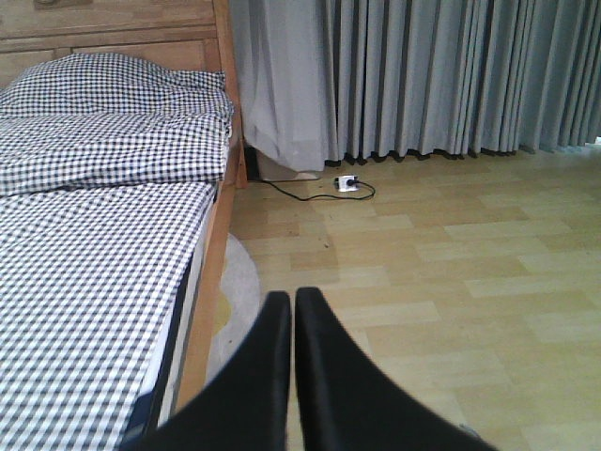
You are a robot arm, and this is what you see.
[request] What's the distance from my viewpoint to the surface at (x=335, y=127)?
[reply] 2.49m
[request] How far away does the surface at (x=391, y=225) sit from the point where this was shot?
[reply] 2.01m
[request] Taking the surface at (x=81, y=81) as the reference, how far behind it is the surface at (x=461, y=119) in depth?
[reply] 0.62m
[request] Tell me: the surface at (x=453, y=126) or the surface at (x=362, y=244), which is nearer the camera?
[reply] the surface at (x=362, y=244)
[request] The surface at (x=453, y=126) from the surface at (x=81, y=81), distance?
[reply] 1.83m
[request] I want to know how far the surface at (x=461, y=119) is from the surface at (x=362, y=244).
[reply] 1.07m
